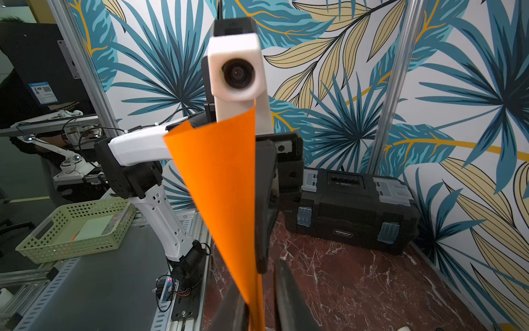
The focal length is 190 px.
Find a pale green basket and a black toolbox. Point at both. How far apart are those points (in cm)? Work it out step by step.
Pale green basket: at (41, 251), depth ~ 63.2 cm
Black toolbox: at (359, 209), depth ~ 58.0 cm
Gap in the image plane ~ 106.7 cm
Depth gap = 63.2 - 58.0 = 5.2 cm
Distance = sqrt(gap in the image plane**2 + depth gap**2) = sqrt(106.7**2 + 5.2**2) = 106.8 cm
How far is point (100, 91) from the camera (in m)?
0.591
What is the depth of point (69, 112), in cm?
70.1
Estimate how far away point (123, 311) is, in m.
0.526
